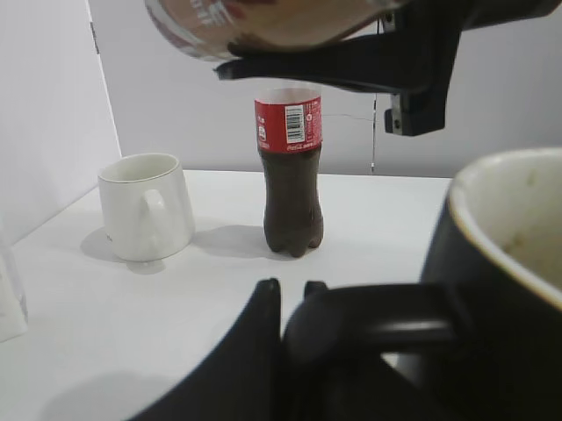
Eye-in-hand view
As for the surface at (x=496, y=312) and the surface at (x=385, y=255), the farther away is the surface at (x=385, y=255).
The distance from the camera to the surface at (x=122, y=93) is 26 in.
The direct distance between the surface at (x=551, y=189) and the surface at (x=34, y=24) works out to 23 in.
